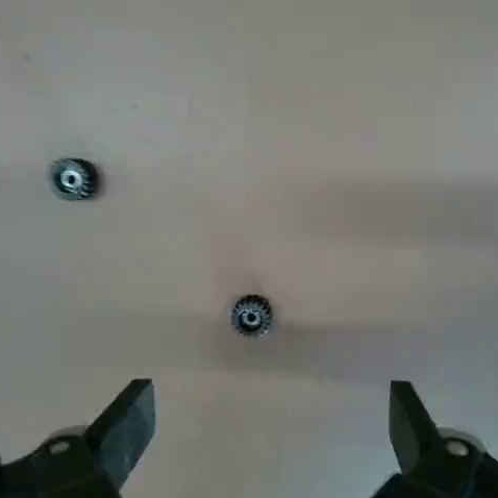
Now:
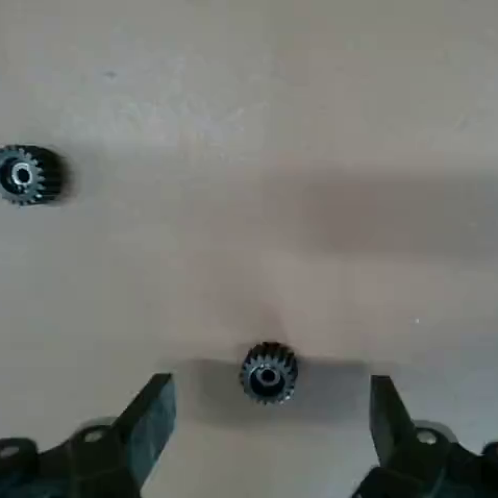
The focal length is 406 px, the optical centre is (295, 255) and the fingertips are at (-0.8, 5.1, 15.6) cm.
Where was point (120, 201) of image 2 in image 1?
[141, 198]
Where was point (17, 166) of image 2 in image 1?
[67, 173]
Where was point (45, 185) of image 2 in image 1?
[88, 187]
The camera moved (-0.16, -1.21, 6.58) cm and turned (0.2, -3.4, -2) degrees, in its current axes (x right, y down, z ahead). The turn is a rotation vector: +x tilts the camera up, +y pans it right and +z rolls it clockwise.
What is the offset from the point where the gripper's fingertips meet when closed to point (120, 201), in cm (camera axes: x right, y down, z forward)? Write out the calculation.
Match in image 1: (141, 198)
Lens distortion: small
With the camera's turn undone = (141, 198) rotated by (-0.2, 3.4, 2) degrees = (170, 196)
Parallax in x = 170 - 120 = 50 px
Pixels from centre = 170 - 295 = -125 px
Depth = (focal length * move right - pixels from centre * move ahead) / parallax = (406 * (-0.16) - (-125) * 6.58) / 50 = (-64.96 - (-822.5)) / 50 = 757.54 / 50 = 15.2 cm
Right of the camera = (x - centre x) * depth / focal length = (120 - 295) * 15.2 / 406 = -6.6 cm
Down from the camera = (y - centre y) * depth / focal length = (201 - 255) * 15.2 / 406 = -2.0 cm
From the fingertips = (right, down, depth) - fingertips = (-6.6, -2.0, 15.2) - (-0.8, 5.1, 15.6) = (-5.8, -7.1, -0.4) cm
Between the fingers? no
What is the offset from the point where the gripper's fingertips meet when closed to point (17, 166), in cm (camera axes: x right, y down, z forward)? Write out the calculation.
Match in image 1: (67, 173)
Lens distortion: small
With the camera's turn undone = (67, 173) rotated by (-0.2, 3.4, 2) degrees = (101, 170)
Parallax in x = 101 - 17 = 84 px
Pixels from centre = 101 - 295 = -194 px
Depth = (focal length * move right - pixels from centre * move ahead) / parallax = (406 * (-0.16) - (-194) * 6.58) / 84 = (-64.96 - (-1276.52)) / 84 = 1211.56 / 84 = 14.4 cm
Right of the camera: about -10.0 cm
Down from the camera: about -3.2 cm
From the fingertips = (right, down, depth) - fingertips = (-10.0, -3.2, 14.4) - (-0.8, 5.1, 15.6) = (-9.2, -8.3, -1.2) cm
Between the fingers? no
